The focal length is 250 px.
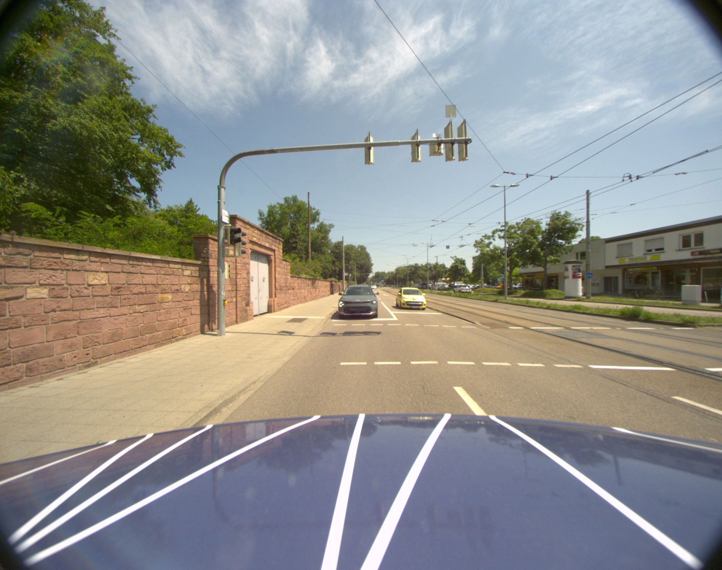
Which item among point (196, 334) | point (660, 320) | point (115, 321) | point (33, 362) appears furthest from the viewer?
point (660, 320)

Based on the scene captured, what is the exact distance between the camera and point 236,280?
913cm

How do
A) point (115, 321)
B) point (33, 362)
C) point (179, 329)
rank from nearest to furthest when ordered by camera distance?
point (33, 362) → point (115, 321) → point (179, 329)

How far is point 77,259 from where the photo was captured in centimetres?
420

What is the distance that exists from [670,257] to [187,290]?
38.1m

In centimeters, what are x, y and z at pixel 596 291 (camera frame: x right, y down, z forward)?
(3136, 47, 3402)

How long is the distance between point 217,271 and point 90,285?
3671 mm

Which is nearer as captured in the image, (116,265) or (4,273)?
(4,273)

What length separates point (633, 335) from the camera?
844cm

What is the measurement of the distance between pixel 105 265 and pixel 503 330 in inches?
442

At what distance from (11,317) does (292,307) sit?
1245 centimetres

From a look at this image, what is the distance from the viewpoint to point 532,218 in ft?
107

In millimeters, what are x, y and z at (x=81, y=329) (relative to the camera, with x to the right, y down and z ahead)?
(-4783, 705, 4313)

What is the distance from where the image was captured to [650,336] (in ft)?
26.7

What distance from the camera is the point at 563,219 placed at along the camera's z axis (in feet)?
99.4

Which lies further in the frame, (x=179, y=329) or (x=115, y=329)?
(x=179, y=329)

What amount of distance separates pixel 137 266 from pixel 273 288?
7.47 meters

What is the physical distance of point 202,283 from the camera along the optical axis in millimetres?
7445

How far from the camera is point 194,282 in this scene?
7109 millimetres

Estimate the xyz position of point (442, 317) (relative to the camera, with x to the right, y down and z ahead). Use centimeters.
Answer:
(418, 153, 1317)

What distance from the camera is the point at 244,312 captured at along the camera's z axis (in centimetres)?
965

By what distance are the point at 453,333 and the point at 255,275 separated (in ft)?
27.9

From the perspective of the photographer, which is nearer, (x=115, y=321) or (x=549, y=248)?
(x=115, y=321)
